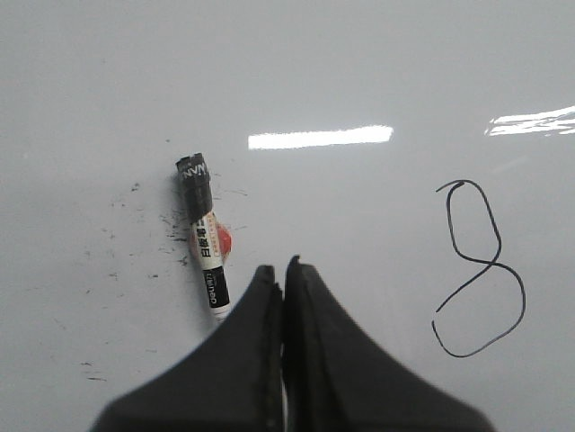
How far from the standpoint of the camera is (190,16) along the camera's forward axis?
0.321m

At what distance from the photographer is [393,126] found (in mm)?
350

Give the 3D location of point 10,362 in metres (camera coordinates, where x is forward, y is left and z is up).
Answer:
(0.322, 0.202, -0.120)

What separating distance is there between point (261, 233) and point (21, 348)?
0.632 feet

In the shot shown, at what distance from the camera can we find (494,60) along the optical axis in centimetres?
35.7

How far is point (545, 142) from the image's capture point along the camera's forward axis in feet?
1.213

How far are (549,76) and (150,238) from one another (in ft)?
1.131

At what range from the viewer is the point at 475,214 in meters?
0.365

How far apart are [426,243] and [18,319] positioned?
0.314m

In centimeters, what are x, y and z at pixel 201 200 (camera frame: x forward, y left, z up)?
(30.6, 6.0, -0.3)

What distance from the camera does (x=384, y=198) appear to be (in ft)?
1.158

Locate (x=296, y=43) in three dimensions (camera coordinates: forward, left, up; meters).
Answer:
(0.333, -0.006, 0.115)

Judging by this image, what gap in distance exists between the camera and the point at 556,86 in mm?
367

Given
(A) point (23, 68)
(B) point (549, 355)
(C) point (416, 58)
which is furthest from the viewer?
(B) point (549, 355)

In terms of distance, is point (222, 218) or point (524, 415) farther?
point (524, 415)

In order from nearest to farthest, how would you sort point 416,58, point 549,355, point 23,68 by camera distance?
point 23,68 → point 416,58 → point 549,355

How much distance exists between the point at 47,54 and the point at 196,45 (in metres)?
0.102

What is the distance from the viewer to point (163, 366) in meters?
0.339

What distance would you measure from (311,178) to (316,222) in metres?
0.035

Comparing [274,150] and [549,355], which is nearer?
[274,150]

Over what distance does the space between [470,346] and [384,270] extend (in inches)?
3.98

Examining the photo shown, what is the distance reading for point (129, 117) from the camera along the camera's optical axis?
0.321 meters
